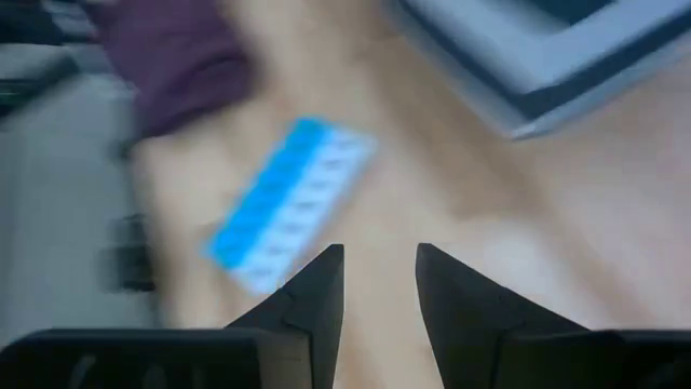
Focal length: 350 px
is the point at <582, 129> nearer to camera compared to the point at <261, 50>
yep
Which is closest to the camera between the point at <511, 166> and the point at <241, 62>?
the point at <511, 166>
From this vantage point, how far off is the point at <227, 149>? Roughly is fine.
45 cm
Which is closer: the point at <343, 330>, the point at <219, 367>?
the point at <219, 367>
